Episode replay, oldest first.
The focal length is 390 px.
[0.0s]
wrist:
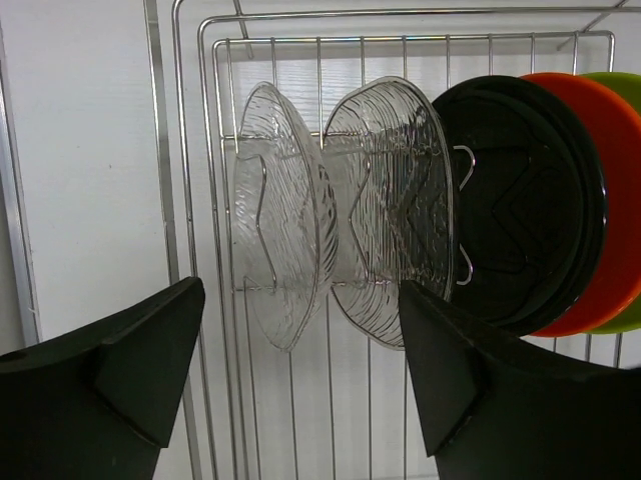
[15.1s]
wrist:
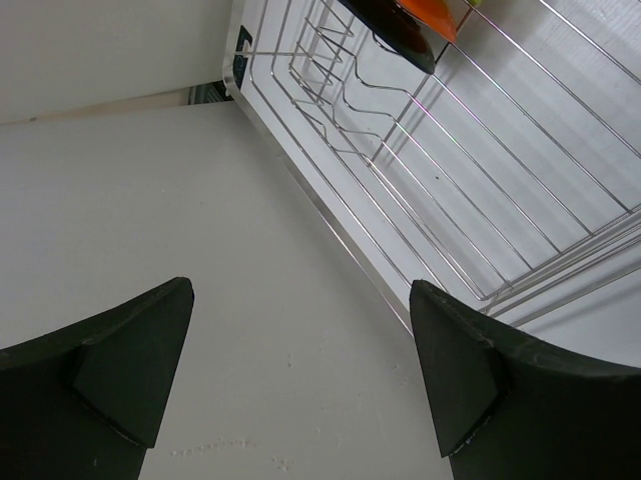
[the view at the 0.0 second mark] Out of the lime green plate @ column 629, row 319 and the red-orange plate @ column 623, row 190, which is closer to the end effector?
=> the red-orange plate
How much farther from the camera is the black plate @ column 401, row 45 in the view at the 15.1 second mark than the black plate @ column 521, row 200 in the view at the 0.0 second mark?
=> 2.1 inches
